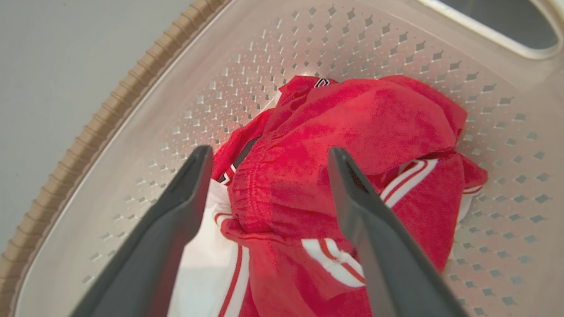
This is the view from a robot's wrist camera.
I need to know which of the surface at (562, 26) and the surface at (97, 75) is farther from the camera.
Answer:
surface at (97, 75)
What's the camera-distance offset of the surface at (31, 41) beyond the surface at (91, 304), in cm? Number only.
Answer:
26.7
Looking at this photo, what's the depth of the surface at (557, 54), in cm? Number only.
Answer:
14.9
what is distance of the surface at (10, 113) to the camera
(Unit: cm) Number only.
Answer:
30.6
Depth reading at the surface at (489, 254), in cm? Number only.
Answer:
21.1
